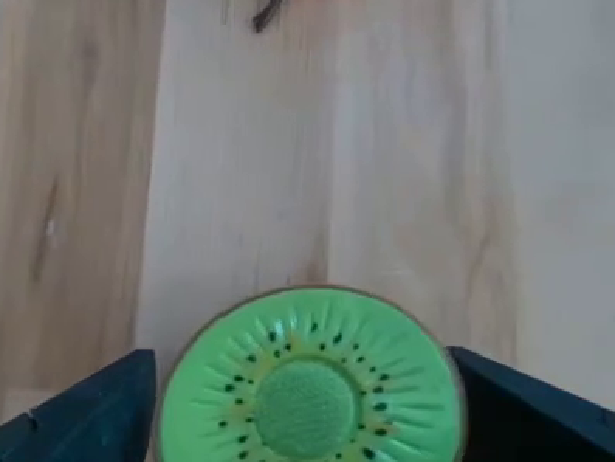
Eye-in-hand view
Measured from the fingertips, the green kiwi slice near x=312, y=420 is 0.032 m away.
